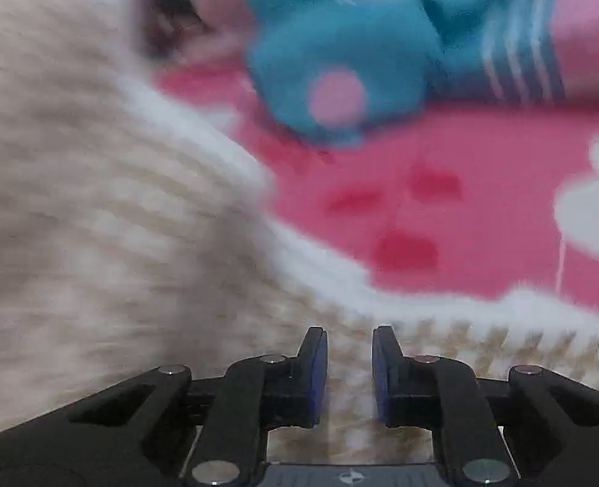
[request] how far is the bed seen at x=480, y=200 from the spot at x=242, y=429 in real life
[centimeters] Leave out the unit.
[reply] 29.4
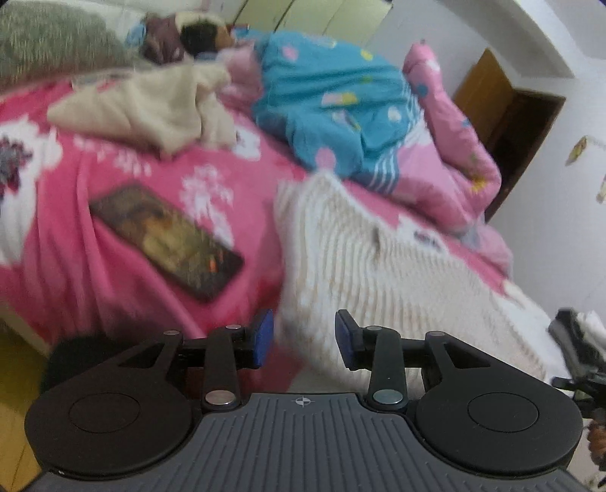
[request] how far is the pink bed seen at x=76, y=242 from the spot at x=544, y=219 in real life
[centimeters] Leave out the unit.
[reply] 228.0
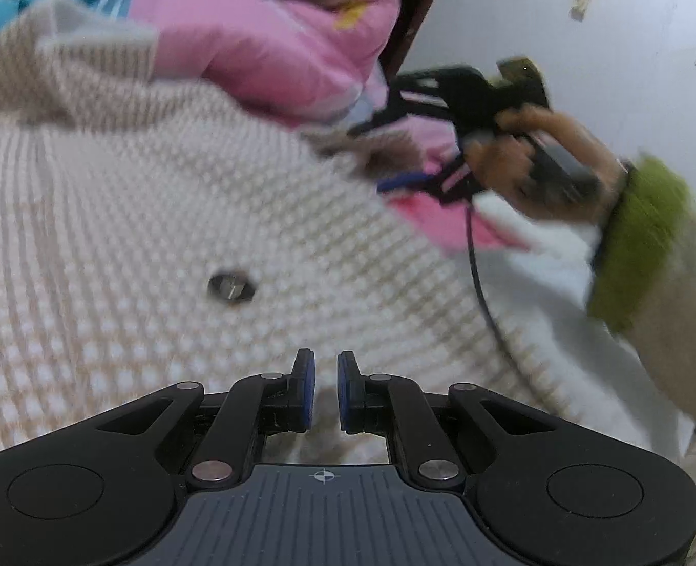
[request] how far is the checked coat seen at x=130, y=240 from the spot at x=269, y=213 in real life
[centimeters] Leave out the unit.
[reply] 11.0
